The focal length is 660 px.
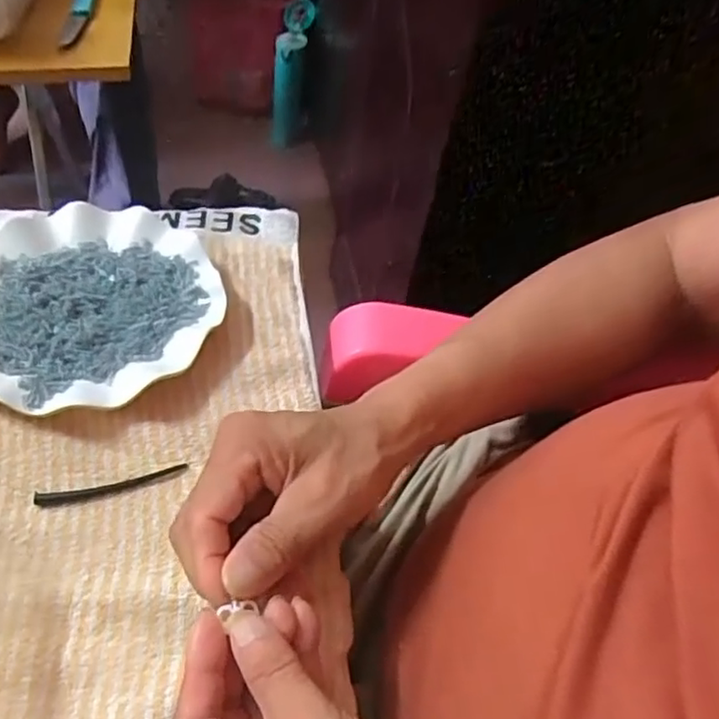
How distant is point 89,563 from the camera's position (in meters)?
0.314

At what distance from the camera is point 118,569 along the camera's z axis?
31.6cm

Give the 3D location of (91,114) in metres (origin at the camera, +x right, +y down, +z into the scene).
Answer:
(-0.436, -0.389, 1.044)

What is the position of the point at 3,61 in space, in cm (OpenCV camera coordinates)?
(-36.1, -29.9, 64.7)

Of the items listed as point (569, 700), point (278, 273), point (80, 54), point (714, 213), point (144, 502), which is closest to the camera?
point (569, 700)

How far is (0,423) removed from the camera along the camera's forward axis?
0.354 meters

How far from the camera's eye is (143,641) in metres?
0.294

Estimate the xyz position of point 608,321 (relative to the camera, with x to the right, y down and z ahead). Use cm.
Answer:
(13.1, -1.7, 39.8)

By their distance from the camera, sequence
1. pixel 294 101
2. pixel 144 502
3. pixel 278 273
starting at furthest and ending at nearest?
pixel 294 101
pixel 278 273
pixel 144 502

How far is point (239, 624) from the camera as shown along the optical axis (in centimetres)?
25.1

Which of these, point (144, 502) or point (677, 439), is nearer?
point (677, 439)

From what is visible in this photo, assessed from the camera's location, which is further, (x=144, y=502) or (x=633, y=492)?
(x=144, y=502)

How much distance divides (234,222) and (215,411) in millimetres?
186

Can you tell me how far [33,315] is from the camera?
401 mm

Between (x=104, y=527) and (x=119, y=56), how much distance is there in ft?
1.800

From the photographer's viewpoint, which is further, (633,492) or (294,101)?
(294,101)

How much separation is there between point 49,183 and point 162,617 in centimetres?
106.5

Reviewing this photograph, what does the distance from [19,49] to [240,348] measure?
47.0 cm

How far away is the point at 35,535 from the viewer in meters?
0.321

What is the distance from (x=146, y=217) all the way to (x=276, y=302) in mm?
125

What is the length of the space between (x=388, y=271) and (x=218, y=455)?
91.8 cm

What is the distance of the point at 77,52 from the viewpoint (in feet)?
2.212

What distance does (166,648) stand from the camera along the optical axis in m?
0.294
